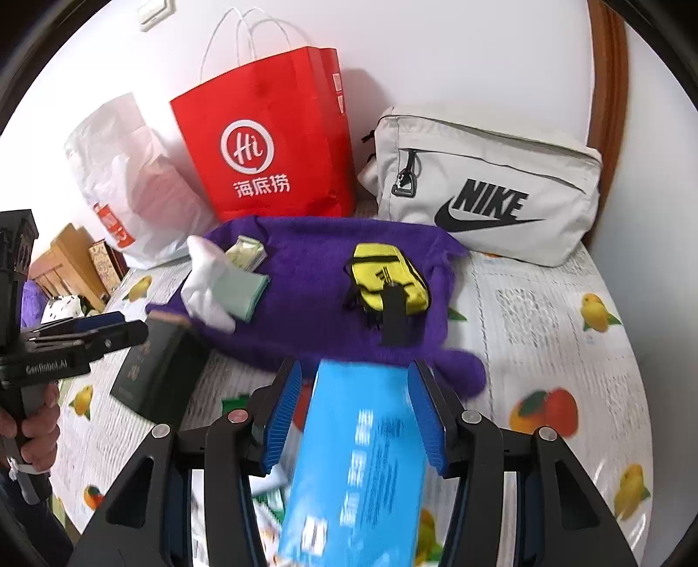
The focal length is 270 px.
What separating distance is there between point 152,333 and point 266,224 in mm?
236

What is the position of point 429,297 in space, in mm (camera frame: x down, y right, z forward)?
(1, 77, 269)

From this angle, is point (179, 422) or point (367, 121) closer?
point (179, 422)

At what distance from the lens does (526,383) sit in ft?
0.700

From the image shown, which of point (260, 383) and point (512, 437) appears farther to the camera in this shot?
point (260, 383)

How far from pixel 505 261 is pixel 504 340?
128mm

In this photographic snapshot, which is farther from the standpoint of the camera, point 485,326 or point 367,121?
point 367,121

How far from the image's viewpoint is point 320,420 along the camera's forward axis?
0.171 meters

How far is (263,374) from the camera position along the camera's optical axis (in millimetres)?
261

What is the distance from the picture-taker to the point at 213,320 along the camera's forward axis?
0.261m

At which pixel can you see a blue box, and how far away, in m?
(361, 458), 0.147 m

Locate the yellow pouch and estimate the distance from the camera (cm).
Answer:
(389, 279), 29.6 cm

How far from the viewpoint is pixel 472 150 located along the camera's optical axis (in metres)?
0.266

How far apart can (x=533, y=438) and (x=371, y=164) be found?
0.380m

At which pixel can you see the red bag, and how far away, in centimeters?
[266, 144], 29.8 centimeters

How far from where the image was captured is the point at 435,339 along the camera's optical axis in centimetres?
22.4

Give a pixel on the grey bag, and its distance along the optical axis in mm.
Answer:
[489, 191], 275 mm

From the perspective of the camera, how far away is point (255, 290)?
31.7cm

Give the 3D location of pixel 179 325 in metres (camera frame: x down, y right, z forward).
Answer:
(0.030, -0.185, 0.238)

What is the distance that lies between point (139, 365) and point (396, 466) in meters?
0.261

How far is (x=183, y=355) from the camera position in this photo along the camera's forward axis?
0.779ft
